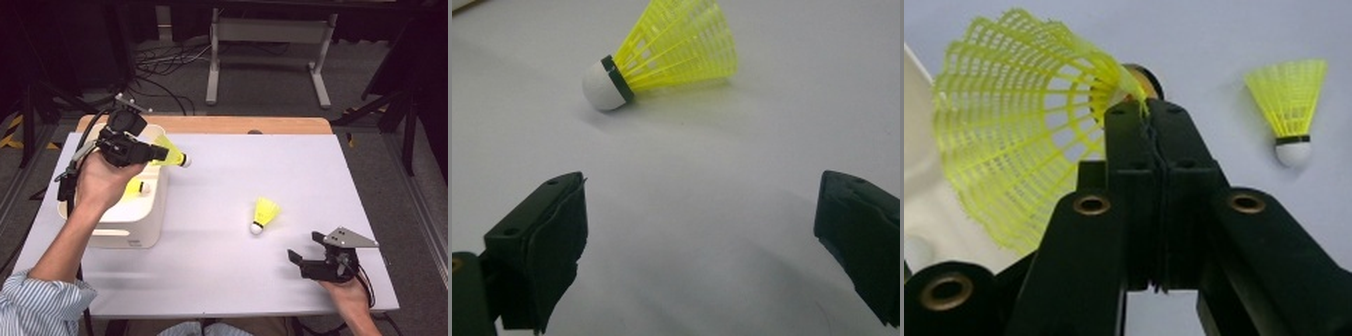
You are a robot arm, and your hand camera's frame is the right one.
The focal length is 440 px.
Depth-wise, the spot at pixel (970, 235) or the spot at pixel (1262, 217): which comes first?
The spot at pixel (1262, 217).
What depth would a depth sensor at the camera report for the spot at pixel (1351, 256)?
About 13.9 inches.
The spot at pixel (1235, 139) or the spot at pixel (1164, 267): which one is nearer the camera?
The spot at pixel (1164, 267).
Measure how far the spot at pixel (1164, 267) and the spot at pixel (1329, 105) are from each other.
About 14.2 inches.
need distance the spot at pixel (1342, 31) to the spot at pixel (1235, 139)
About 7.0 inches.
